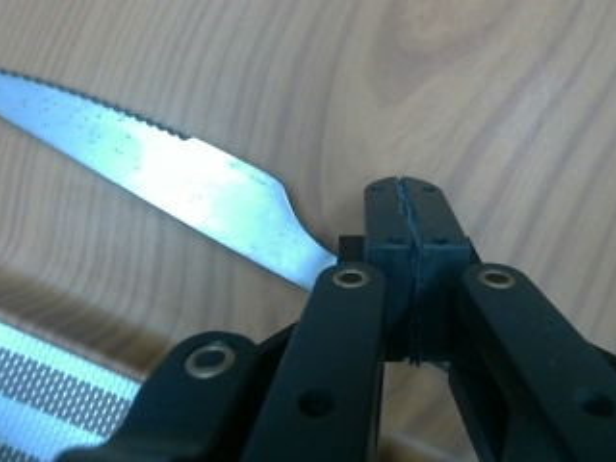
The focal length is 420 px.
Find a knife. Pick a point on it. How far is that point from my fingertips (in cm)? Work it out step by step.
Where the fingertips would meet: pixel (407, 238), depth: about 11.2 cm
Knife: pixel (183, 176), depth: about 10.9 cm
Ahead = object depth - fingertip depth = 10.9 - 11.2 = -0.3 cm
Right of the fingertips: about -5.8 cm
Down from the fingertips: about -1.6 cm
Total distance = sqrt(ahead^2 + right^2 + down^2) = sqrt((-0.3)^2 + (-5.8)^2 + (-1.6)^2) = 6.0 cm
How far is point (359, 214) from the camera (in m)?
0.111
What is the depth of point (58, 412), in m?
0.108
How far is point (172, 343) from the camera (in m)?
0.106
